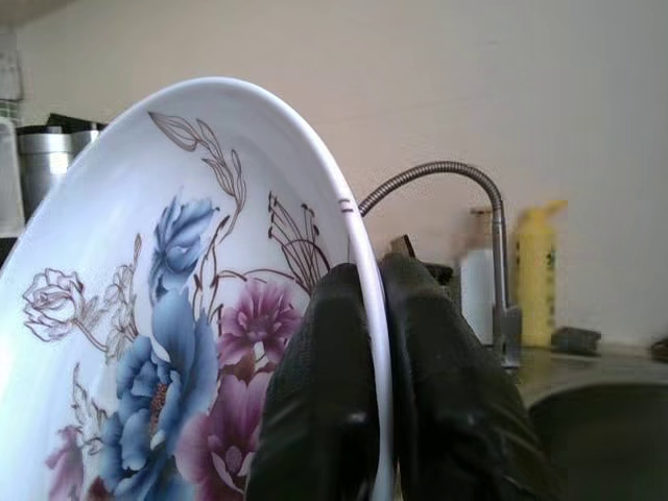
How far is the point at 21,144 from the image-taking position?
87.8cm

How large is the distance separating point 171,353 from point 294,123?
99 millimetres

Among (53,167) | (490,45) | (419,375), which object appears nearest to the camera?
(419,375)

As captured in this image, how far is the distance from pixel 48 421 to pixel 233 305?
0.339 ft

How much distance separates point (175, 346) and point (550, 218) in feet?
1.836

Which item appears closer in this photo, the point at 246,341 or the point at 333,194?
the point at 333,194

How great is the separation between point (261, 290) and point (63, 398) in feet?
0.365

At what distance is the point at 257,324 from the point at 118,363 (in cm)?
7.7

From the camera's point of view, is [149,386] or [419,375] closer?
[419,375]

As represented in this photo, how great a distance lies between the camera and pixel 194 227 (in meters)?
0.164

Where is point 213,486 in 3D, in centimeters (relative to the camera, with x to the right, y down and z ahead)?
(-3.5, 6.9, 12.1)

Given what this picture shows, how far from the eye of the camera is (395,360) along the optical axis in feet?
0.226

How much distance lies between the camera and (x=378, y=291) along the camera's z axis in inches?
2.94

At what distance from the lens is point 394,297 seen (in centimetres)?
7.4

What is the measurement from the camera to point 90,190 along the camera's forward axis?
0.182m

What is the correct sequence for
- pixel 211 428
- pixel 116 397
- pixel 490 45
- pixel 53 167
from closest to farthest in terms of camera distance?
pixel 211 428 < pixel 116 397 < pixel 490 45 < pixel 53 167

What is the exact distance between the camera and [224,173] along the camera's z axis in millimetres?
152

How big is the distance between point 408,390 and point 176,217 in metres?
0.134

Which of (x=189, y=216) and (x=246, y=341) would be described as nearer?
(x=246, y=341)

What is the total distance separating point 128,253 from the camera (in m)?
0.184

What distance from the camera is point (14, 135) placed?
2.832 ft

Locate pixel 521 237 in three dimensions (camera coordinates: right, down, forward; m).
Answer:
(0.252, -0.011, 0.575)

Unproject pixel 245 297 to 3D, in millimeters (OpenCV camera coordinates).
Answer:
(-30, 17, 140)
